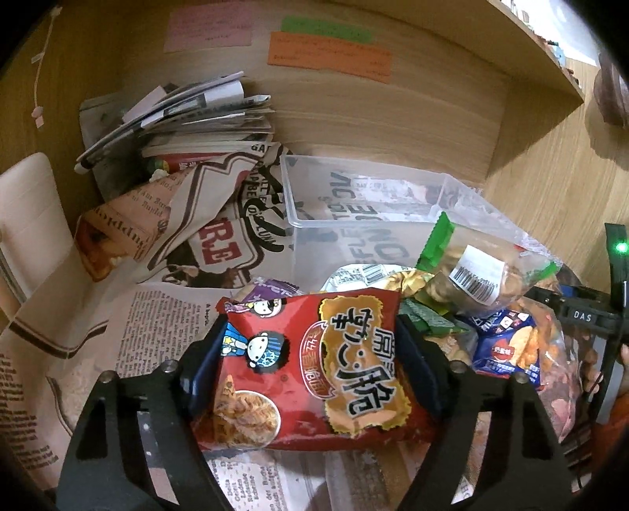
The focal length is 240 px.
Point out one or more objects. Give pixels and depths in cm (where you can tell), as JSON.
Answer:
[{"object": "green-topped cracker bag", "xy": [480, 267], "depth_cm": 11.3}, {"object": "blue chip bag", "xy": [507, 345], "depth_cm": 11.1}, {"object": "red noodle-snack packet", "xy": [310, 369], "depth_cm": 8.2}, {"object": "clear plastic bin", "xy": [365, 204]}]

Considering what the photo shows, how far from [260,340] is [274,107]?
363mm

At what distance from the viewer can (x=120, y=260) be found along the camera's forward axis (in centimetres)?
20.9

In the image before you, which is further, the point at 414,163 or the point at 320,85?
the point at 414,163

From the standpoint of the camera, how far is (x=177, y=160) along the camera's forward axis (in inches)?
10.25

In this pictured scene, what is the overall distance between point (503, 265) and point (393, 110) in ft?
1.181

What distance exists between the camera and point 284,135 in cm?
36.5

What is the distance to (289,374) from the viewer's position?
3.23 inches

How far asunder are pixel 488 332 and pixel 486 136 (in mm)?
498

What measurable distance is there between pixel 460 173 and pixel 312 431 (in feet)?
1.857

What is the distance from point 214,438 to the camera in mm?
62

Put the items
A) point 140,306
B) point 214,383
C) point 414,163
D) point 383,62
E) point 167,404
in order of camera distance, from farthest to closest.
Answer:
point 414,163 → point 383,62 → point 140,306 → point 214,383 → point 167,404

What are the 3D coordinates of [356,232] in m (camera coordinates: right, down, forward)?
(0.029, -0.014, 0.161)

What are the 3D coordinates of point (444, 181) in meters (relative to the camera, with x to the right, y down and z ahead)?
(0.201, -0.112, 0.323)

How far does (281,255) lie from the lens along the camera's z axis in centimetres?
23.4

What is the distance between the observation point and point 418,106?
355mm

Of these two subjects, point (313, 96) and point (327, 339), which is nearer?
point (327, 339)

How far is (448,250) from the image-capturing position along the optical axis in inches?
4.83
